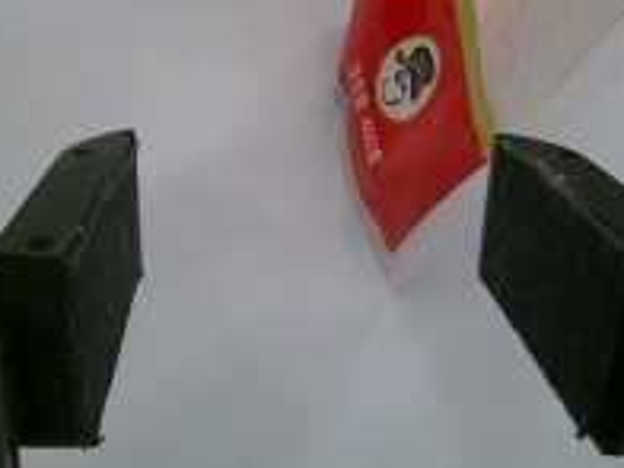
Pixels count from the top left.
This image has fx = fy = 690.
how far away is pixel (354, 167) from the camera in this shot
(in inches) Looks like 7.6 inches.
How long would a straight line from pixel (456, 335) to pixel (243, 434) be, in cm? approx 6.4 centimeters
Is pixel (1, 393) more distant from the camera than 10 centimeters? no
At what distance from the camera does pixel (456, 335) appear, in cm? Depth: 19.3 centimeters.
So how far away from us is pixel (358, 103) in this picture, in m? I'd estimate 0.190 meters.
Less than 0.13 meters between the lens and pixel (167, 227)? no
